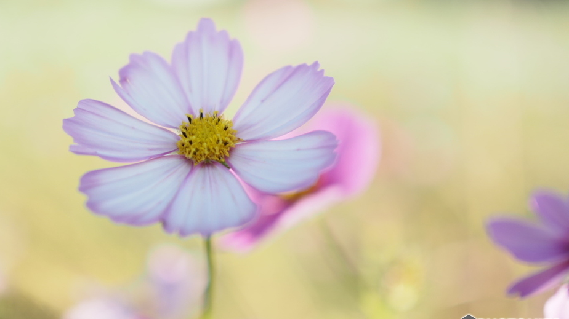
Question: Say which is nearer to the lens: the blurred pink flower at bottom at <327, 182> or the flower disc florets.
Answer: Going with the flower disc florets.

Question: How far away from the viewer does the purple petal at <115, 134> sit?
Answer: It's 174 mm away.

Question: How far from the camera would you say the cosmos flower at <199, 137> is?
Answer: 184 mm from the camera.

Question: How far does the flower disc florets at <206, 137> sit from the spot at <287, 112>?
Answer: Just about 23 mm.

